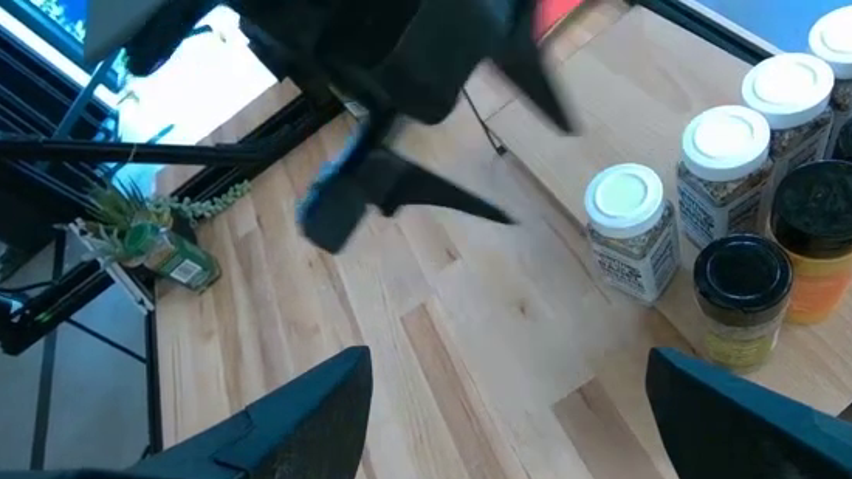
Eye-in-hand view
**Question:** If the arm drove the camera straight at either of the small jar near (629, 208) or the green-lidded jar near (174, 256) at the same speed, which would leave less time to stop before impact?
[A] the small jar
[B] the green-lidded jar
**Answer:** A

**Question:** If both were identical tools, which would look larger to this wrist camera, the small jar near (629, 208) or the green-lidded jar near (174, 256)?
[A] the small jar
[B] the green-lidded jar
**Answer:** A

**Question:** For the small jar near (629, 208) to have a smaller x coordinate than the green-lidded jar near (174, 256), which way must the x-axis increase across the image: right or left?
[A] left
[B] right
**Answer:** A

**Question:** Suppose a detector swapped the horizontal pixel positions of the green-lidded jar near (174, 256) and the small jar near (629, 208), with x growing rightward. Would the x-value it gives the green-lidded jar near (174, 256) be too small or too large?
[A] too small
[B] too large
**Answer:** B

